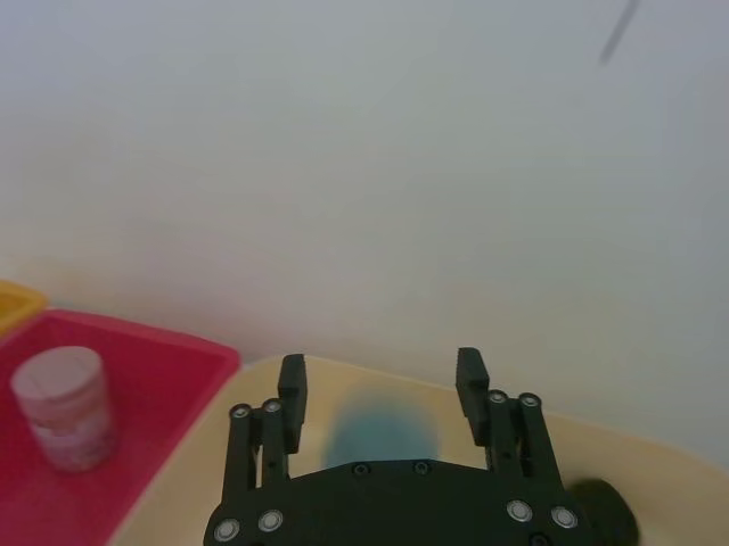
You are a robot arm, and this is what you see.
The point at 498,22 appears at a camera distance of 24.7 centimetres.
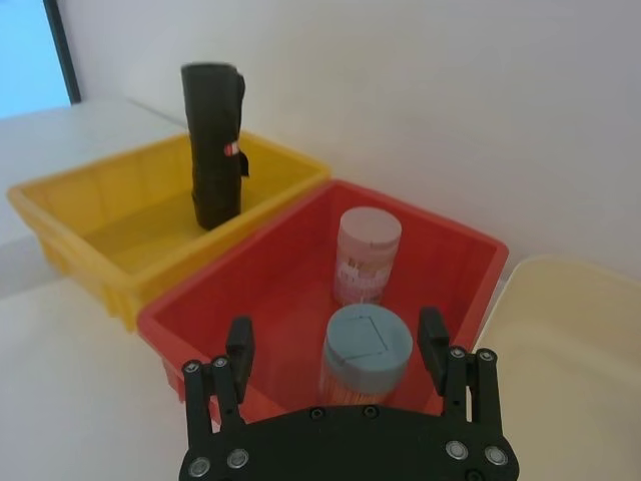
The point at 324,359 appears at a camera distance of 22.1 centimetres.
